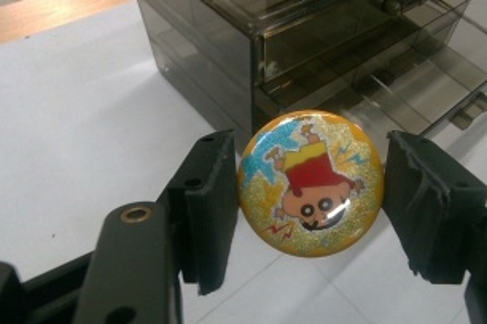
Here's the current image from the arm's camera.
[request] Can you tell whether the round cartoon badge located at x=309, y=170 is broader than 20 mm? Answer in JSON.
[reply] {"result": true}
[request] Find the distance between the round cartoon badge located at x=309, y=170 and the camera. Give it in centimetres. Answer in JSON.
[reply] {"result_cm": 9.4}
